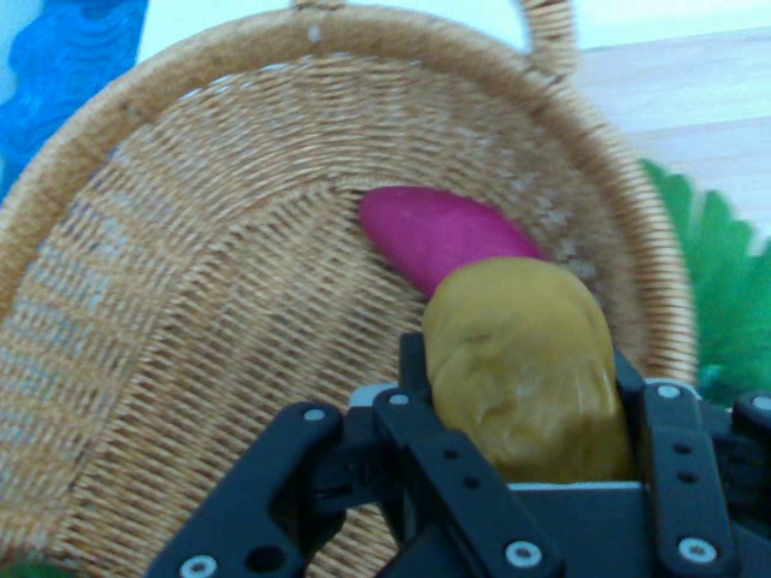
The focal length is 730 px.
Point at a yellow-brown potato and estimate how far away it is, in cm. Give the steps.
Pixel: (521, 366)
Edges: (432, 391), (612, 359)
Span in the image = √((612 − 432)² + (391 − 359)²) = 183 px
Actual span ≈ 3.9 cm
Depth = focal length × actual span ÷ span in the image = 730 × 3.9 ÷ 183 = 15.6 cm
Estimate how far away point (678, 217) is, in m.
0.28
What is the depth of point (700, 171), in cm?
32.1
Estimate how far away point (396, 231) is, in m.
0.29
